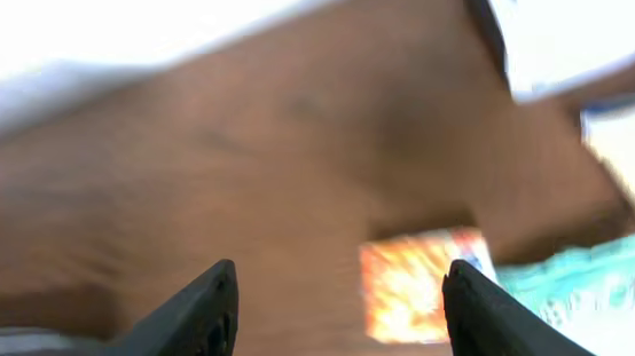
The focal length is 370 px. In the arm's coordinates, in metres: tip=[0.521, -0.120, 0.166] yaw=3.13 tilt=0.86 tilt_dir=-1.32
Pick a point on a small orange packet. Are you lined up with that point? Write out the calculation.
Small orange packet: pixel (420, 286)
Spot straight below the gripper: (405, 288)
Error right in the image ≈ 0.009 m
Error up in the image ≈ 0.001 m
Image right, in the arm's axes = (cos(yaw), sin(yaw)) = (cos(3.13), sin(3.13)) = (-1.000, 0.012)
Image up, in the arm's axes = (-sin(yaw), cos(yaw)) = (-0.012, -1.000)
Move = error right · image right + error up · image up = 0.009 · (-1.000, 0.012) + 0.001 · (-0.012, -1.000) = (-0.009, -0.001) m
Target = tip + move = (0.521, -0.120) + (-0.009, -0.001) = (0.512, -0.121) m
Distance to move = √((-0.009)² + (-0.001)²) = 0.009 m
Lined up (within 0.02 m)? 0.009 < 0.02, so yes
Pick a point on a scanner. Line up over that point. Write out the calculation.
Scanner: pixel (574, 13)
Spot straight below the gripper: (405, 288)
Error right in the image ≈ 0.110 m
Error up in the image ≈ 0.147 m
Image right, in the arm's axes = (cos(yaw), sin(yaw)) = (cos(3.13), sin(3.13)) = (-1.000, 0.012)
Image up, in the arm's axes = (-sin(yaw), cos(yaw)) = (-0.012, -1.000)
Move = error right · image right + error up · image up = 0.110 · (-1.000, 0.012) + 0.147 · (-0.012, -1.000) = (-0.112, -0.146) m
Target = tip + move = (0.521, -0.120) + (-0.112, -0.146) = (0.409, -0.266) m
Distance to move = √((-0.112)² + (-0.146)²) = 0.184 m
Lined up already (within 0.02 m)? 0.184 ≥ 0.02, so no
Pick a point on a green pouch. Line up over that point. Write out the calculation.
Green pouch: pixel (593, 281)
Spot straight below the gripper: (405, 288)
Error right in the image ≈ 0.100 m
Error up in the image ≈ 0.003 m
Image right, in the arm's axes = (cos(yaw), sin(yaw)) = (cos(3.13), sin(3.13)) = (-1.000, 0.012)
Image up, in the arm's axes = (-sin(yaw), cos(yaw)) = (-0.012, -1.000)
Move = error right · image right + error up · image up = 0.100 · (-1.000, 0.012) + 0.003 · (-0.012, -1.000) = (-0.100, -0.002) m
Target = tip + move = (0.521, -0.120) + (-0.100, -0.002) = (0.421, -0.122) m
Distance to move = √((-0.100)² + (-0.002)²) = 0.100 m
Lined up already (within 0.02 m)? 0.100 ≥ 0.02, so no
